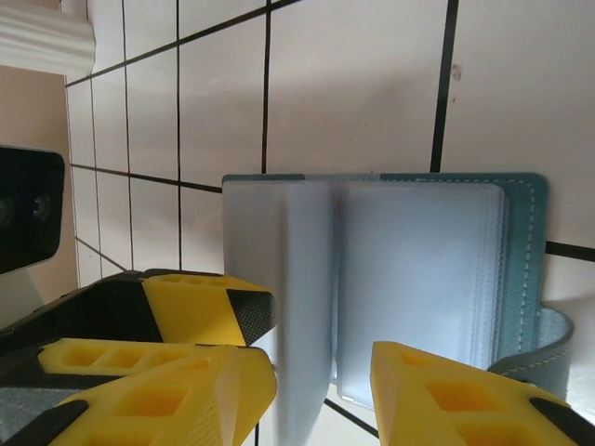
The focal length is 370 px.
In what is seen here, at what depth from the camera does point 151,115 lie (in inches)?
11.82

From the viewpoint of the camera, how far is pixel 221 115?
0.230 meters

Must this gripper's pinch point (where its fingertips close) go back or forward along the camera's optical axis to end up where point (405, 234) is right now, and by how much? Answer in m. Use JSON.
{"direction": "forward", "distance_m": 0.045}

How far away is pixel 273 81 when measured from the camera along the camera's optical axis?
19.3cm

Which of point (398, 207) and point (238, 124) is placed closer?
point (398, 207)

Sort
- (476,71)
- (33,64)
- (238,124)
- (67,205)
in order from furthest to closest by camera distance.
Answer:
1. (67,205)
2. (33,64)
3. (238,124)
4. (476,71)

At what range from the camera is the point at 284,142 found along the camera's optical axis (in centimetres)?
19.2

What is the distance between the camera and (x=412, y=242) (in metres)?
0.136

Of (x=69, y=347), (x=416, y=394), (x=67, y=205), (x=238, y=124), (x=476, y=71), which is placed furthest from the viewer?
(x=67, y=205)

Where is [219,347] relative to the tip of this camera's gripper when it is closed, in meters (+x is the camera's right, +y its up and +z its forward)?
(-0.020, 0.006, -0.006)

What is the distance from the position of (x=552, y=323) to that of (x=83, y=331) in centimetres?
16.9

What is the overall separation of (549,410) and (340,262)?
0.350ft

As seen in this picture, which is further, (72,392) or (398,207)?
(398,207)

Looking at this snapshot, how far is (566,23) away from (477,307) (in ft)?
0.290

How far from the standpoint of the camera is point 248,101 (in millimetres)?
210

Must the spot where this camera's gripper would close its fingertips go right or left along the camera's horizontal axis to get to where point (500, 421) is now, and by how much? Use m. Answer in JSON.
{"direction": "right", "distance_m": 0.030}

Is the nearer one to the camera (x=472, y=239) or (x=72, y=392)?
(x=72, y=392)

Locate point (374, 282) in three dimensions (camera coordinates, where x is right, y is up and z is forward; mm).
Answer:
(31, -22, 149)

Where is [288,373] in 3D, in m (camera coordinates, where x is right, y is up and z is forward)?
(-0.004, -0.062, 0.154)

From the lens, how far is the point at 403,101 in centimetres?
14.3

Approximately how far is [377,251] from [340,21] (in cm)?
10.1

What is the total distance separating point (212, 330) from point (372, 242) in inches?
3.17

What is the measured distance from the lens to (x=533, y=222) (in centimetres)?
11.2

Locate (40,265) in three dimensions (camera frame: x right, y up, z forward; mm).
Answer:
(-367, -55, 520)

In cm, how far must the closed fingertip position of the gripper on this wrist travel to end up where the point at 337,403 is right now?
10.7

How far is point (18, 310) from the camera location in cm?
13.7

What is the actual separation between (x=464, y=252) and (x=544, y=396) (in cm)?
6.5
